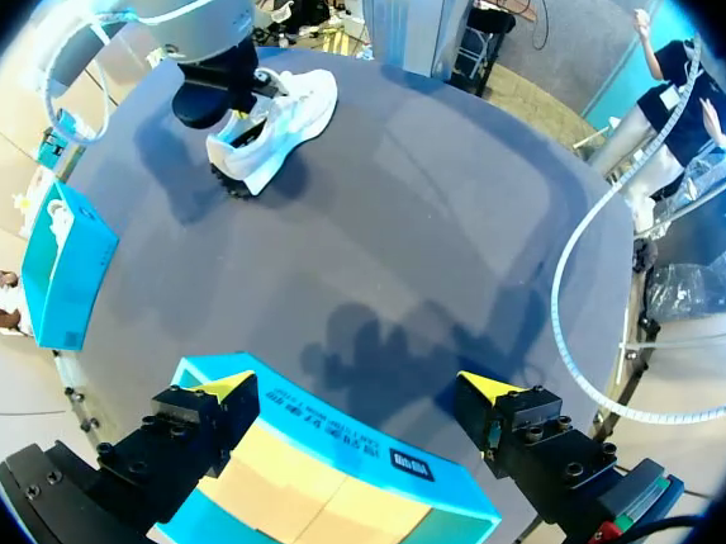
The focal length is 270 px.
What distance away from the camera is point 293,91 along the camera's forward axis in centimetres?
33.9

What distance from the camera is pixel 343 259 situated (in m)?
0.374

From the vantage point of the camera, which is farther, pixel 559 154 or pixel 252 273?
pixel 559 154

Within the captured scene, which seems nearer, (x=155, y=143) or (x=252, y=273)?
(x=252, y=273)

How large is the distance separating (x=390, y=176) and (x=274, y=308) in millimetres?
266

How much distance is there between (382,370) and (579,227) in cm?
44.1

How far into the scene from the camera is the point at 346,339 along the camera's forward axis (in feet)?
1.140

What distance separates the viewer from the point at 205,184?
0.415 m

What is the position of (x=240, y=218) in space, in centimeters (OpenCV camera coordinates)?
(-19.7, -8.6, 39.4)

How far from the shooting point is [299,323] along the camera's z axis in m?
0.354

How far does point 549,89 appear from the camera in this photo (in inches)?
55.11

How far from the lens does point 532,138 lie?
16.68 inches

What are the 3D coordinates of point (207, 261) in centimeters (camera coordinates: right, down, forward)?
(-25.0, -1.7, 37.9)

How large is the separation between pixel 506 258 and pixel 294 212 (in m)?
0.331

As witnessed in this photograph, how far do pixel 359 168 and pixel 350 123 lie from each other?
4.18 inches

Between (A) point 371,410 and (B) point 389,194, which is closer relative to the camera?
(A) point 371,410

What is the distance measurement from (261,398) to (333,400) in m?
0.120

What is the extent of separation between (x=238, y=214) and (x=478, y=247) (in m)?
0.378

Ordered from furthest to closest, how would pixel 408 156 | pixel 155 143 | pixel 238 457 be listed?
pixel 155 143, pixel 408 156, pixel 238 457

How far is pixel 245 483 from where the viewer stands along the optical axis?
0.289 m

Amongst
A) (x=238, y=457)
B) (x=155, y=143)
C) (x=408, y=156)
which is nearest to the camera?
(x=238, y=457)

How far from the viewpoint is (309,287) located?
0.366 metres

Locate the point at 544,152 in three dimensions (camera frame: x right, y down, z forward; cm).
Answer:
(37.1, -24.4, 41.6)
